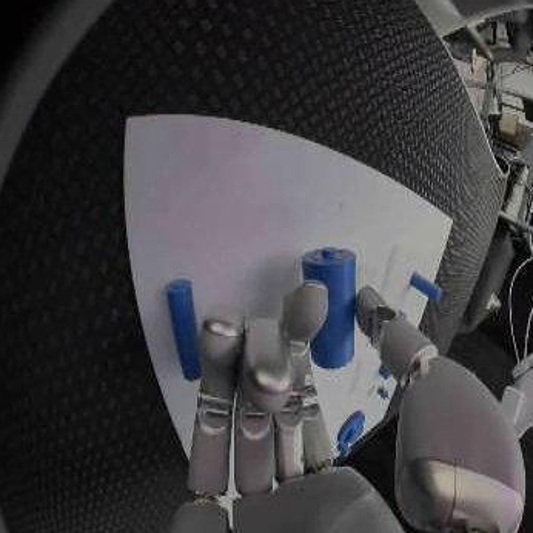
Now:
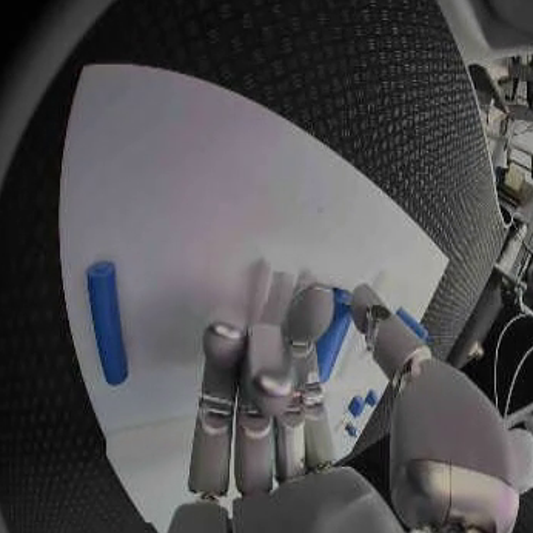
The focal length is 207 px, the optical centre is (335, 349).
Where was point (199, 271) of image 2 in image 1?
[250, 275]
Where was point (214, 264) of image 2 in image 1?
[261, 267]
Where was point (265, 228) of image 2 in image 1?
[298, 230]
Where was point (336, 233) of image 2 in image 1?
[354, 221]
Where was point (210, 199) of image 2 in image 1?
[253, 215]
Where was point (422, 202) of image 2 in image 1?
[422, 175]
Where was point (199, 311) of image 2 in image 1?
[252, 308]
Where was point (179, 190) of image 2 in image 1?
[227, 213]
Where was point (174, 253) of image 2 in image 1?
[228, 264]
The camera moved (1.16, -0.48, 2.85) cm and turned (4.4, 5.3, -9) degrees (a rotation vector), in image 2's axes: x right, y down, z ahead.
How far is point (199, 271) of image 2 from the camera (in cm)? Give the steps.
In image 1: (250, 275)
Lens distortion: too large to triangulate
Depth ≈ 9.3 cm
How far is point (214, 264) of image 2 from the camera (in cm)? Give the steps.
In image 1: (261, 267)
Lens distortion: too large to triangulate
Depth ≈ 9.7 cm
